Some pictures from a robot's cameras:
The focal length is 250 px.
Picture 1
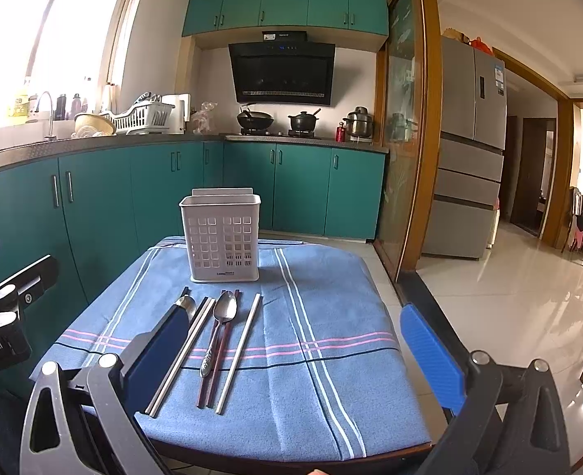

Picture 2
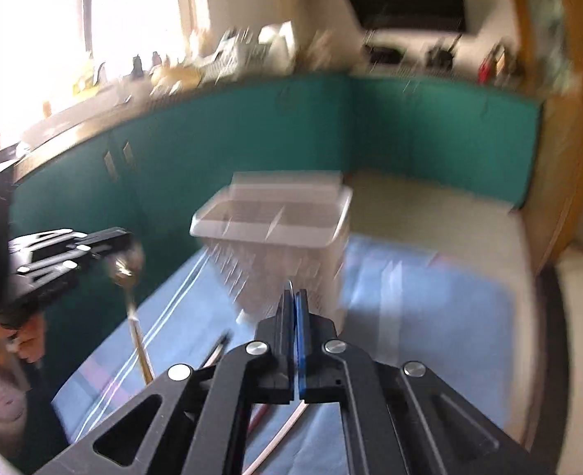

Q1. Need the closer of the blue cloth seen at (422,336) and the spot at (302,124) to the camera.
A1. The blue cloth seen at (422,336), it seems.

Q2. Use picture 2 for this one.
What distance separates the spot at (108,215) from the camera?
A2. 56.5 cm or so.

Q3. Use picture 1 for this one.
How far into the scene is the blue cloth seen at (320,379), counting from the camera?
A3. Maybe 28.1 cm.

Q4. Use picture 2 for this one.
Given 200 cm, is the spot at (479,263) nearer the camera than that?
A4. yes

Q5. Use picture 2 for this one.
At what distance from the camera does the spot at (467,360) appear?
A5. Around 21.7 cm.

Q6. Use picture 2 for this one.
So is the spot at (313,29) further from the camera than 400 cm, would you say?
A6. no

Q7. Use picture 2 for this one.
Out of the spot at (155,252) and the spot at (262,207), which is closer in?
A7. The spot at (262,207), it seems.

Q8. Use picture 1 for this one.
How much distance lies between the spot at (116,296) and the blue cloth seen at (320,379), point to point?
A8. Roughly 38.5 cm in a straight line.

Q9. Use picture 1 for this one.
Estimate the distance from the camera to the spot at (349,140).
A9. 220.3 cm, roughly.

